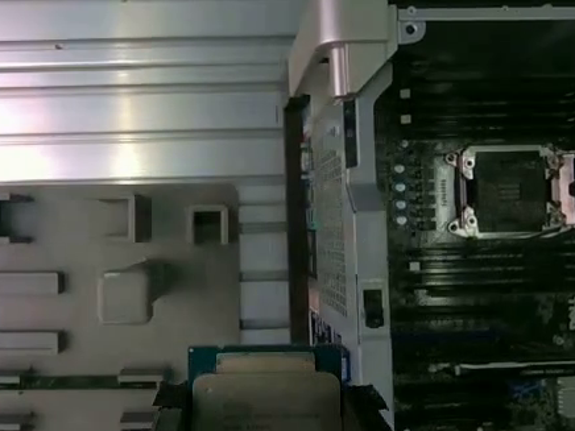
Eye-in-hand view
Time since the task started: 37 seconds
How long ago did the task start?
The task started 37 seconds ago.
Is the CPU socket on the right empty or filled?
empty
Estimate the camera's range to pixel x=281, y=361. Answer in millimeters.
About 151 mm.
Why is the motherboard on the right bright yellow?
The motherboard isn't bright yellow; it's dark, almost black.
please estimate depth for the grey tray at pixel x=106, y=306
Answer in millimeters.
279 mm, roughly.
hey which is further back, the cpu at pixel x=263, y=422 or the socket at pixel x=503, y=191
The socket, it's more distant.
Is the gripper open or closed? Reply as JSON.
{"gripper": "closed"}
